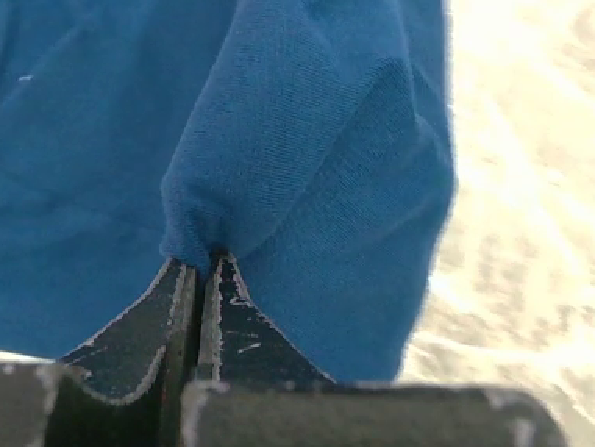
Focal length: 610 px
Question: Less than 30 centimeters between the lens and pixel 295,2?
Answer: yes

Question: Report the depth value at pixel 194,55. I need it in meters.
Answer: I'd estimate 0.281 meters.

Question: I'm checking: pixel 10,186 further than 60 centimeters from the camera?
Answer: no

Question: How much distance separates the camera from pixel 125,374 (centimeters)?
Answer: I'd say 7.5 centimeters.

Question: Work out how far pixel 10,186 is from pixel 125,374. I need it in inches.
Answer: Roughly 8.3 inches.

